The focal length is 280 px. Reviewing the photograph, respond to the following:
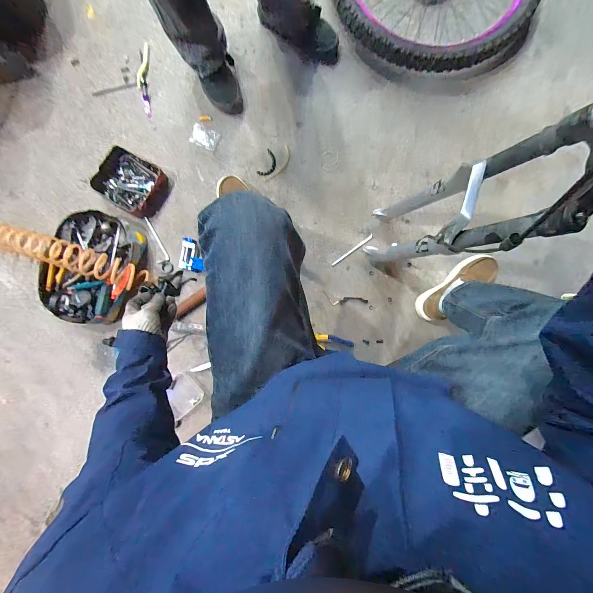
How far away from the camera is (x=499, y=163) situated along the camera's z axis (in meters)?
0.475

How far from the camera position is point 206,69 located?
0.764m

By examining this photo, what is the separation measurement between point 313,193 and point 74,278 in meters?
0.731

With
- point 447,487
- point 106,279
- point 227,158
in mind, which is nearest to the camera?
point 447,487

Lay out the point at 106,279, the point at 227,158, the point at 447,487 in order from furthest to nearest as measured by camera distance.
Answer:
the point at 227,158 > the point at 106,279 > the point at 447,487

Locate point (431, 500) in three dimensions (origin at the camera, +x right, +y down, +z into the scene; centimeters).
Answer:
(9.2, 13.9, 19.3)

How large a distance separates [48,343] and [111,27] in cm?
92.4

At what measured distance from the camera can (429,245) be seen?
0.601m

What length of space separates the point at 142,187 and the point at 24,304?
1.663ft

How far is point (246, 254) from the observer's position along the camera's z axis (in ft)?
1.142

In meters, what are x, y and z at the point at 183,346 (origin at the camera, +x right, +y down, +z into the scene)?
(-0.350, 0.156, 0.882)

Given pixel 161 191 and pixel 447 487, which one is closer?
pixel 447 487

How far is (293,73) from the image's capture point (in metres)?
0.866

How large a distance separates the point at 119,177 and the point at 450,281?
3.334 ft

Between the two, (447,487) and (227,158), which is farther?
(227,158)

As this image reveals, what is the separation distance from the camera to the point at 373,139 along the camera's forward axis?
87.7cm

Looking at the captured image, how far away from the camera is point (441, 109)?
0.887m

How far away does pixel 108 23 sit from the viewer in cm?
80.1

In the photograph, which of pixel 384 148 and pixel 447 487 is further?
pixel 384 148

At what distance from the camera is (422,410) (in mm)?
262

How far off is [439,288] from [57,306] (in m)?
1.104

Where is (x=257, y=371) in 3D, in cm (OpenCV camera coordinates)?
(-5.3, 10.1, 38.5)

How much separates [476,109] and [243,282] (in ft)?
3.242
